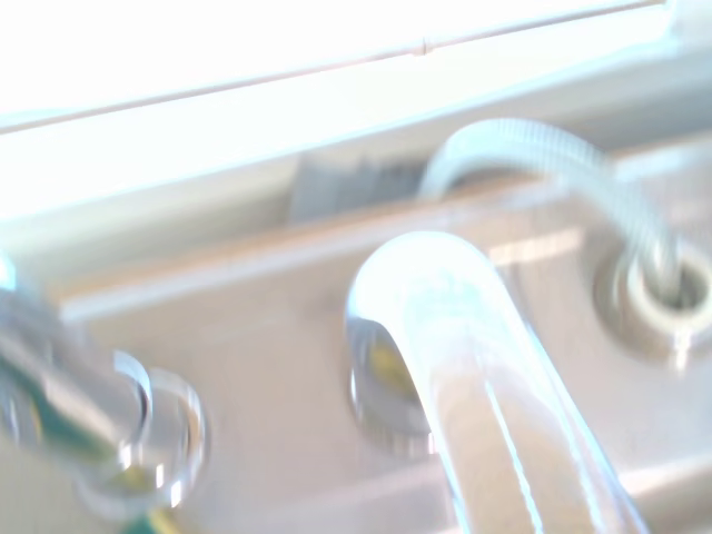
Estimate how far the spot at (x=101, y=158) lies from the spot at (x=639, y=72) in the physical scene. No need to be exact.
Roughly 14 inches
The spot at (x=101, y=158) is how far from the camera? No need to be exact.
Roughly 17 inches
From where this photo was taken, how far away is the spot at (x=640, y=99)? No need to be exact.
Roughly 18 inches
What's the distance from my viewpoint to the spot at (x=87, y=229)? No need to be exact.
Roughly 17 inches
